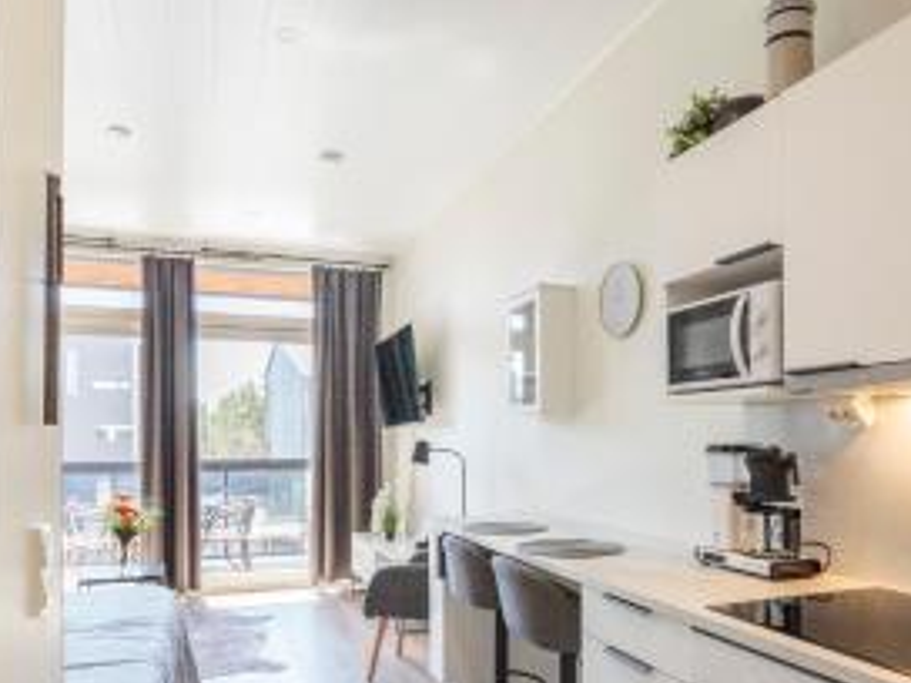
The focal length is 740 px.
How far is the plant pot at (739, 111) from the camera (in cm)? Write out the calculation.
Endpoints: (711, 127), (764, 96)
Actual size: about 17.4 cm
Size in the image = sqrt((764 - 711)^2 + (127 - 96)^2) = 61 px
Depth = focal length * actual size / size in the image = 740 * 17.4 / 61 = 211.1 cm
